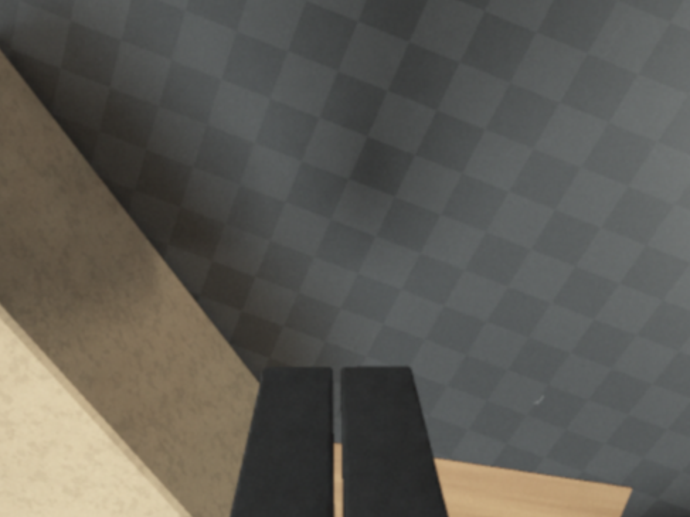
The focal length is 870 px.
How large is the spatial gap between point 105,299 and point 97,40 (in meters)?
0.039

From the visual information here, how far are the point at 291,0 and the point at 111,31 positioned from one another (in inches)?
1.10

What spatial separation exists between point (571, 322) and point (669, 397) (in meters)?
0.024

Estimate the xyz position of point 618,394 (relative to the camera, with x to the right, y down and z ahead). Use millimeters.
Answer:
(49, 24, 158)

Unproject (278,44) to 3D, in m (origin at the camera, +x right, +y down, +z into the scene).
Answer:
(-0.010, -0.032, 0.129)

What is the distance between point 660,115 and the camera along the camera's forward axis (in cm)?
13.0

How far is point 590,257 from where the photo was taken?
14.4 cm

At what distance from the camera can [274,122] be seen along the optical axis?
136 mm

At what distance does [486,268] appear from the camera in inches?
5.77

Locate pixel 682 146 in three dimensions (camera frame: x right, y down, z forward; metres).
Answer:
(0.050, -0.017, 0.133)

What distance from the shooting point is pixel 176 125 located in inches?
5.41

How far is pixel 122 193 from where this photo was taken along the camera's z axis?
145 mm

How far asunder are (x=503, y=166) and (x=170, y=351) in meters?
0.061

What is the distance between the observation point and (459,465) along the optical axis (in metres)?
0.170

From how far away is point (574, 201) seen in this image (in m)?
0.139

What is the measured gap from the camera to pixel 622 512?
17.3 centimetres
